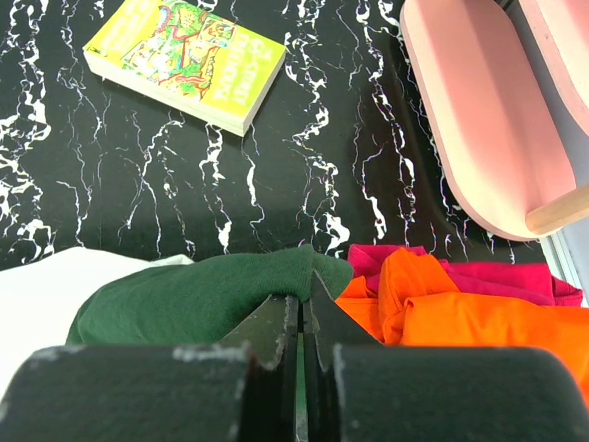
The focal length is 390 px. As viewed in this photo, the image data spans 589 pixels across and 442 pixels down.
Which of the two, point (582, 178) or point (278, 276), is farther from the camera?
point (582, 178)

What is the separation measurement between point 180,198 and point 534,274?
402 millimetres

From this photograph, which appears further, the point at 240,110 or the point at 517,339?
the point at 240,110

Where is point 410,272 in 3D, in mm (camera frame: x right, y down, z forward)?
(106, 47, 353)

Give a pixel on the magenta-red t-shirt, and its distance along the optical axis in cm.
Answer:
(511, 278), 42.3 cm

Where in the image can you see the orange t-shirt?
[501, 323]

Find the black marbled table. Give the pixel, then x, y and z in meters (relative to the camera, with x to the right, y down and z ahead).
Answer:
[131,184], at (-0.178, -0.040, 0.432)

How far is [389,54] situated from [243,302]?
515 mm

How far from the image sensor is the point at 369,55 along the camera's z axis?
0.54 metres

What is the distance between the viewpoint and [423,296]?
1.002 feet

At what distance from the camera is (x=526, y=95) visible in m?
0.52

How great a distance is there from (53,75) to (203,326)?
45.8 cm

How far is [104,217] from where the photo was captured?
41.6 centimetres

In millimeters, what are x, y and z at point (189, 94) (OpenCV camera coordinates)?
(-118, -142, 445)

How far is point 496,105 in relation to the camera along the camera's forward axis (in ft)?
1.66

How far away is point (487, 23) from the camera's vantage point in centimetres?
55.3

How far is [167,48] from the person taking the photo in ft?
1.52

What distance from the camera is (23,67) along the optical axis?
45.9 cm

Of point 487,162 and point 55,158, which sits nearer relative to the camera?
point 55,158

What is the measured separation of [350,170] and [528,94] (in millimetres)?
281
